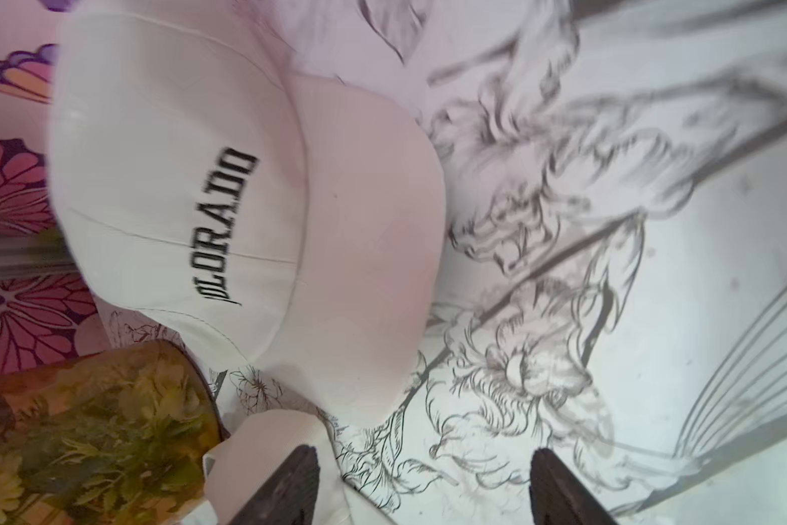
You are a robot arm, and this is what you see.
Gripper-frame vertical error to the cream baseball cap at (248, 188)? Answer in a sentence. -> You'd move 5.1 cm up.
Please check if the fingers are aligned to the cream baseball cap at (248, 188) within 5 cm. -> Nope
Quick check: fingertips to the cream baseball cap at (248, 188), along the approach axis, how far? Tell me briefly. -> Approximately 9.5 cm.
